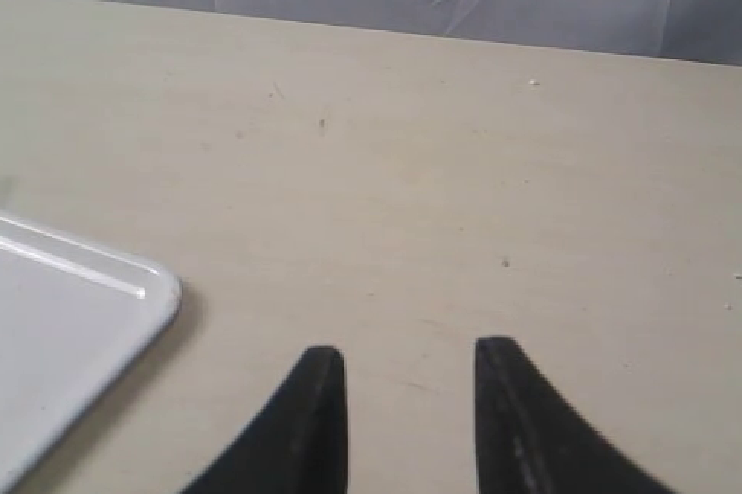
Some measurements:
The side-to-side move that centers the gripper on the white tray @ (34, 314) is 17.5cm to the left.
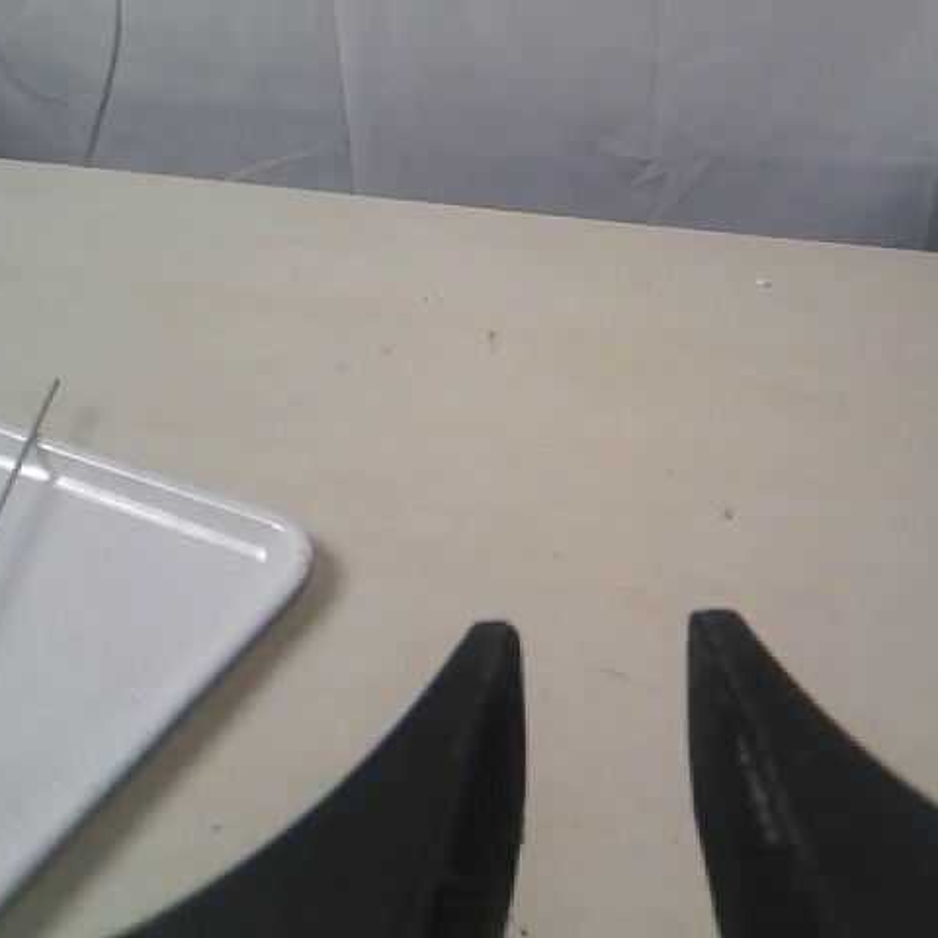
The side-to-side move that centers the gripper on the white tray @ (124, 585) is 17.4cm to the left.
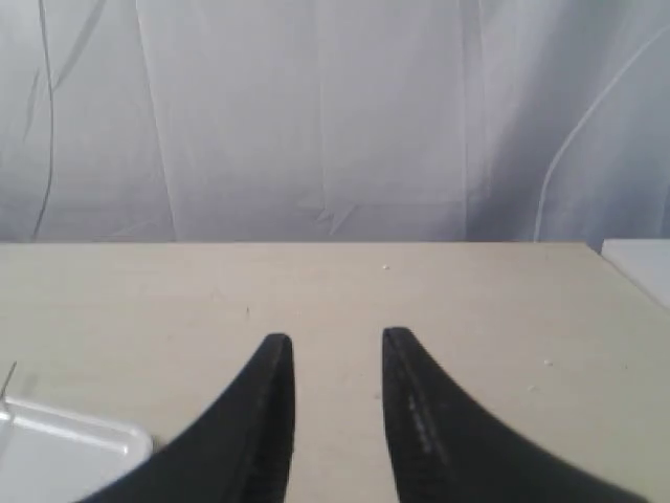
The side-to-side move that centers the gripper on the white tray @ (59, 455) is 19.4cm to the left.
